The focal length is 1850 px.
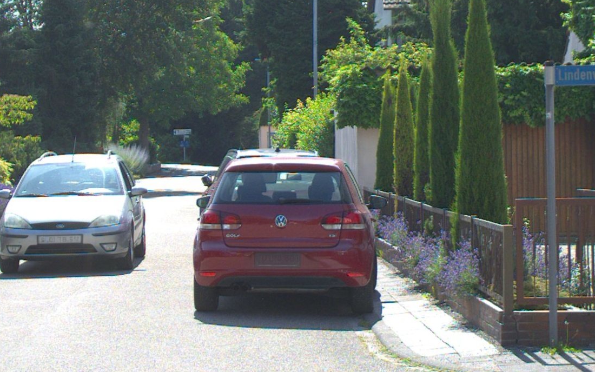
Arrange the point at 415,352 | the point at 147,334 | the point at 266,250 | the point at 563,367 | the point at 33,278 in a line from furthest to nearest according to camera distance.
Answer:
the point at 33,278, the point at 266,250, the point at 147,334, the point at 415,352, the point at 563,367

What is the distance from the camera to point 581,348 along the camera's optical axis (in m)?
14.2

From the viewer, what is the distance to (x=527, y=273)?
14.3 metres

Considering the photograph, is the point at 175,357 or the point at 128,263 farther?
the point at 128,263

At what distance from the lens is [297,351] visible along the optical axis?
14.5m

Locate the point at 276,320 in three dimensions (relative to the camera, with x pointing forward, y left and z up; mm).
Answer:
(17077, 194, -1233)

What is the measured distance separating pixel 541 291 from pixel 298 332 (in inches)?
88.3

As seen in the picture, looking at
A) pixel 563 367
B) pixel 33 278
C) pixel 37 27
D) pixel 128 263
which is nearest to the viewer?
pixel 563 367

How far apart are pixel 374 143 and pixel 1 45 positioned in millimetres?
31623

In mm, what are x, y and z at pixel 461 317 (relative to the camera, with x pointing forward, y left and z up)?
(16894, -1483, -1187)

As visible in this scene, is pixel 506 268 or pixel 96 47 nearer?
pixel 506 268

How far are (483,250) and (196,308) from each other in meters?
3.12

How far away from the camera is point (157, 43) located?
68162 mm

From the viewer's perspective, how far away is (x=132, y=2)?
6547 centimetres

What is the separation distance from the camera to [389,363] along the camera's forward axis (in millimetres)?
13869

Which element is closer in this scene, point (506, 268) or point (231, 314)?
point (506, 268)

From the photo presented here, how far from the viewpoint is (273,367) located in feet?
44.1

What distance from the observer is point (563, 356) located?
45.7 ft

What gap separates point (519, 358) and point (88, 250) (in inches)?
411

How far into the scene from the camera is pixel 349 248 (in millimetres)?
17196

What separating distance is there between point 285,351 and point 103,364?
1.68 metres

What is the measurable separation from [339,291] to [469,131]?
278 centimetres

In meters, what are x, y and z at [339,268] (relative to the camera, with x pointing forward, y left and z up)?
(17.15, -0.39, -0.76)
